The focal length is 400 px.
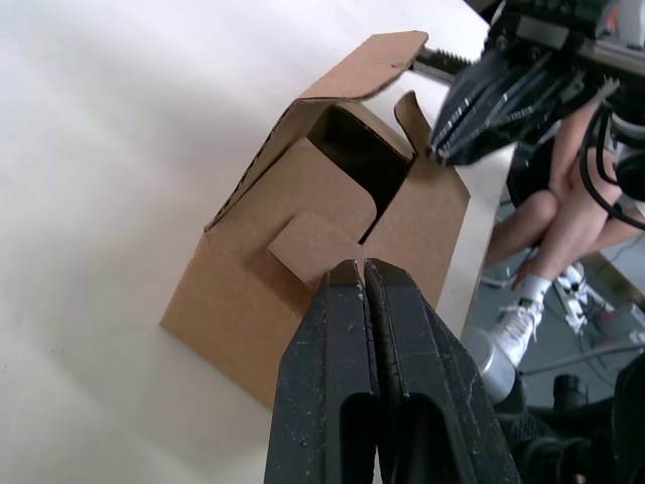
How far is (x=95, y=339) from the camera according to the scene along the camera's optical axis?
13.0cm

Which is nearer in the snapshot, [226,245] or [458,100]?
[226,245]

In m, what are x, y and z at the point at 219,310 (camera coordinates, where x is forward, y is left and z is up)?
(0.118, 0.031, -0.021)

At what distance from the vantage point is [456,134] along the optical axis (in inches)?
5.28

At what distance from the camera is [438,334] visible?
0.224 feet

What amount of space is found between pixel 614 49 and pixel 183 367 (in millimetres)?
198

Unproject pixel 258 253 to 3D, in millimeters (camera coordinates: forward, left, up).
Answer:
(103, 17, -3)

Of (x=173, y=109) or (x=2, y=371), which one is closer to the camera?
(x=2, y=371)

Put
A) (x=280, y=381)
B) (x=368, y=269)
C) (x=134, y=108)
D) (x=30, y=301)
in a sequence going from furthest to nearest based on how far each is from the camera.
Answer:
(x=134, y=108)
(x=30, y=301)
(x=368, y=269)
(x=280, y=381)

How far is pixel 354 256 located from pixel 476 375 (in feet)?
0.179

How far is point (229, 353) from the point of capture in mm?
130

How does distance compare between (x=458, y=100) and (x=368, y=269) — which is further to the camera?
(x=458, y=100)

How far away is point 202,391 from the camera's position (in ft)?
0.451

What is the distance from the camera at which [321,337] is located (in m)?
0.067

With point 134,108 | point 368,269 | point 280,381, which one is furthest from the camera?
point 134,108

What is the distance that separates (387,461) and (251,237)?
2.48 inches

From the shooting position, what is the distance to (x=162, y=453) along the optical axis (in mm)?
123

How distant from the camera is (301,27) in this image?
32.0cm

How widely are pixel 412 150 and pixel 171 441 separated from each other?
0.130m

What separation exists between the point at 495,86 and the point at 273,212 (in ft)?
0.324

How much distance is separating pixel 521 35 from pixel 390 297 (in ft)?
0.467

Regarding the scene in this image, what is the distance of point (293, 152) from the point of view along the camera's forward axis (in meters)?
0.121

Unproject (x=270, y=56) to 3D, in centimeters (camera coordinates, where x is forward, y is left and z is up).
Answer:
(27.5, 3.6, 12.8)
